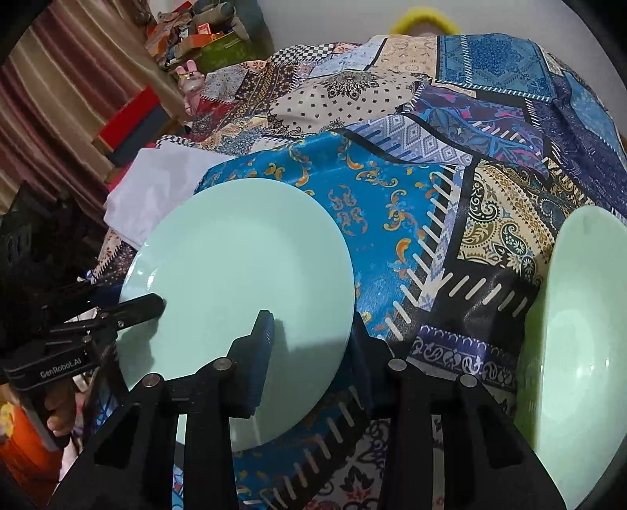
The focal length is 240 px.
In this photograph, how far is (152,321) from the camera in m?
0.152

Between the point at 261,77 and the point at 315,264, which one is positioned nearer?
the point at 315,264

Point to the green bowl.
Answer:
(568, 345)

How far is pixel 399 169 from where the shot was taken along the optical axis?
15.5 centimetres

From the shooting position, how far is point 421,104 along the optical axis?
0.232 meters

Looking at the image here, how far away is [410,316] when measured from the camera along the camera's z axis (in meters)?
0.115

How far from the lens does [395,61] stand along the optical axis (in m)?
0.356

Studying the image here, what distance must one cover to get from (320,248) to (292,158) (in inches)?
3.31

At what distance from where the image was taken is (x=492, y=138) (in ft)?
0.489

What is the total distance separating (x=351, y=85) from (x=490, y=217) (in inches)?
12.15

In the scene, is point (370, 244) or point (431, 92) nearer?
point (370, 244)

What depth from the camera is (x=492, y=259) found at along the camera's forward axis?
101 mm

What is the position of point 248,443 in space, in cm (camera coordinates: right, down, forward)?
(-2.9, 9.1, 9.3)

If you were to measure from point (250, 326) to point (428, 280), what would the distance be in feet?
0.337

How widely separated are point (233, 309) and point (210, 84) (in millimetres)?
778

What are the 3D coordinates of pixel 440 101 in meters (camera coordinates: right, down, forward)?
(0.176, -0.208, 0.231)

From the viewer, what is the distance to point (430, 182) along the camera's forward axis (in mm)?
139

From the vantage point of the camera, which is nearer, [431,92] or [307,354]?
[307,354]
